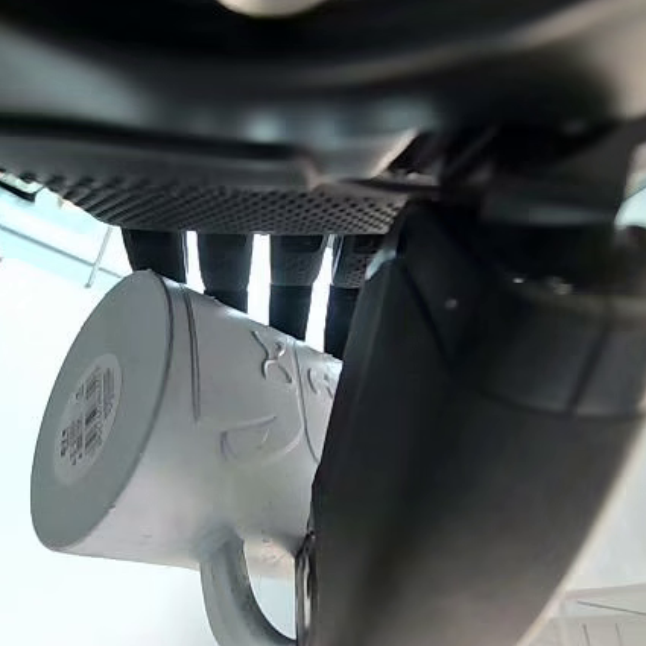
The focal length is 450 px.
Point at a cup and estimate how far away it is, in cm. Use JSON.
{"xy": [163, 432], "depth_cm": 8.0}
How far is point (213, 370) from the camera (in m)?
0.088
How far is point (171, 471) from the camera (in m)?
0.082
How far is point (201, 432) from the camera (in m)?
0.084
